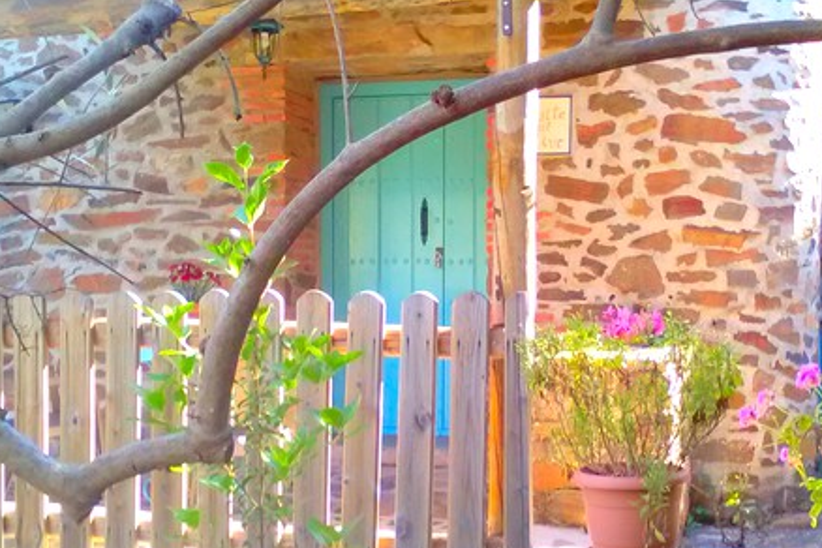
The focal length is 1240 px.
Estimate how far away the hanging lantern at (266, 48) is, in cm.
589.5
